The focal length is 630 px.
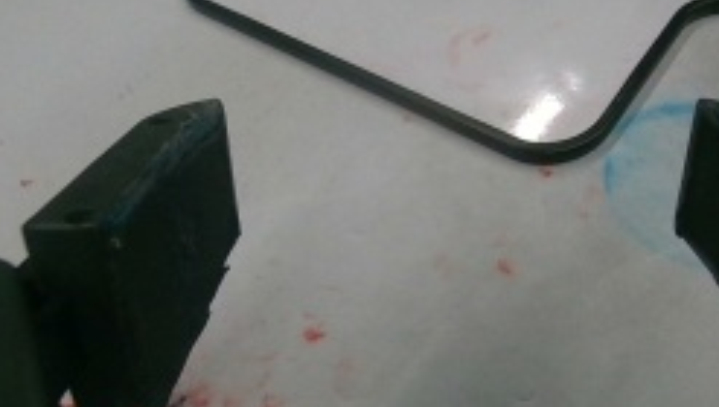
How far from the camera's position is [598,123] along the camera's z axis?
157mm

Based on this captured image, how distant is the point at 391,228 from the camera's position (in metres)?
0.156

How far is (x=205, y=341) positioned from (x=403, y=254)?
0.049 meters

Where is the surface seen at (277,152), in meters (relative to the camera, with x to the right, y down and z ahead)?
(-0.022, -0.014, 0.177)

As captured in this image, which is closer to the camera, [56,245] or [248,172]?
[56,245]

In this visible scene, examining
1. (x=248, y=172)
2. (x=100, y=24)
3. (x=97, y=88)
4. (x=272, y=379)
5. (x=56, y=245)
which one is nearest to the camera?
(x=56, y=245)

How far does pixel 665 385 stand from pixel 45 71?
207 millimetres

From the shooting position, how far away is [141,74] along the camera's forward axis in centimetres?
20.8

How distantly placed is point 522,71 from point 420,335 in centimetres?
8.0

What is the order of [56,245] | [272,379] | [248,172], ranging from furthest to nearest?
[248,172]
[272,379]
[56,245]

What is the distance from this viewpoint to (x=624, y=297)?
0.440ft

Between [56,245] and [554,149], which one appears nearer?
[56,245]

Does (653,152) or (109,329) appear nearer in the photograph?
(109,329)

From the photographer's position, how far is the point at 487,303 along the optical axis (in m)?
0.140

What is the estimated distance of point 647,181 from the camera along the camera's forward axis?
14.9 centimetres

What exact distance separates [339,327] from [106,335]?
0.249 ft

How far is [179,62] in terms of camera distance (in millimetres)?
208

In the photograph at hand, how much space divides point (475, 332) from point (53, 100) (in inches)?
6.04

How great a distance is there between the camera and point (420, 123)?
172 millimetres

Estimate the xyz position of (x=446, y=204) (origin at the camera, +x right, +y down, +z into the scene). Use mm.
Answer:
(22, 0, 157)

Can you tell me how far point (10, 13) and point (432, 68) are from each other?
16.4 centimetres

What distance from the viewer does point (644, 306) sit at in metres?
0.132

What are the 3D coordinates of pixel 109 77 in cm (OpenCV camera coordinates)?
(-8.0, -4.1, 21.0)
